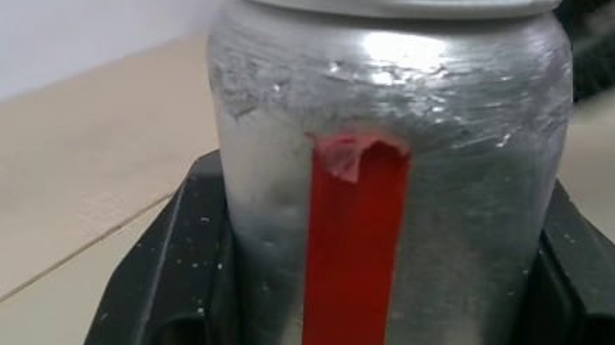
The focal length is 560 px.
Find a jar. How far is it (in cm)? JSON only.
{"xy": [388, 197], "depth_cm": 5.7}
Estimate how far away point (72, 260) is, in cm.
31.5
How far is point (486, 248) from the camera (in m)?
0.060
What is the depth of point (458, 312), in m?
0.063
